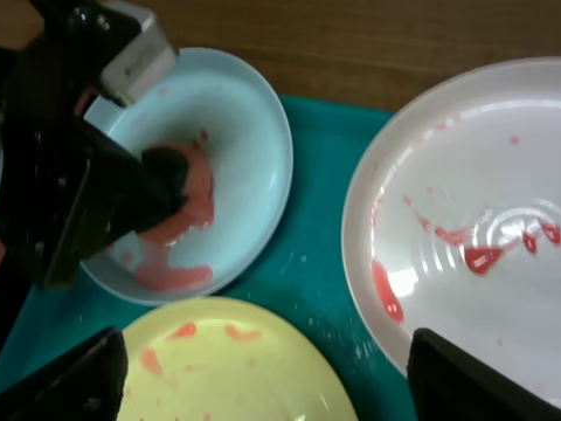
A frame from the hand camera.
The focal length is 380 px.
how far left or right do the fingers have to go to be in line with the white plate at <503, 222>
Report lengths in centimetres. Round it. 13 centimeters right
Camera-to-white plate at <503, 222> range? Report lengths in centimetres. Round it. 20 centimeters
